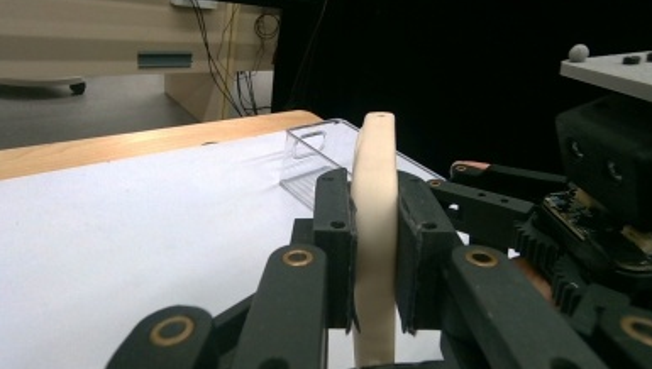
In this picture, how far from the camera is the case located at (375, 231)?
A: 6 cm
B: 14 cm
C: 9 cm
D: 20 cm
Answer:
C
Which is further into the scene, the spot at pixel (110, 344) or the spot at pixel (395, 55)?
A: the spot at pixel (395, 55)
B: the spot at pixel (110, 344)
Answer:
A
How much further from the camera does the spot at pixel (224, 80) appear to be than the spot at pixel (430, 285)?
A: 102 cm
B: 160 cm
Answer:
B
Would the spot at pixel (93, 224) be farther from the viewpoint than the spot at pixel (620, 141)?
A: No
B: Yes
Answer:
B
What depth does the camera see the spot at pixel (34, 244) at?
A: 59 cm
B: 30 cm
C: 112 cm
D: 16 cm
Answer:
B
